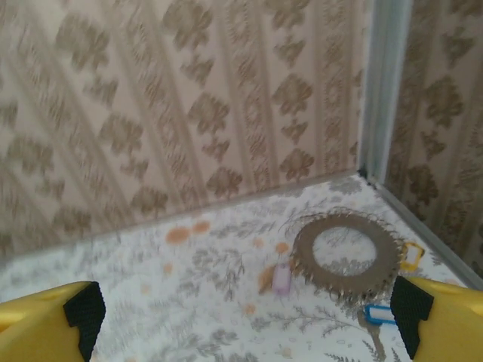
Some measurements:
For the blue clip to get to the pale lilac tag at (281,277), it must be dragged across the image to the left.
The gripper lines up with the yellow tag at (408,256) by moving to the right.
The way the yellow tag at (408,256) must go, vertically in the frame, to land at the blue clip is down.
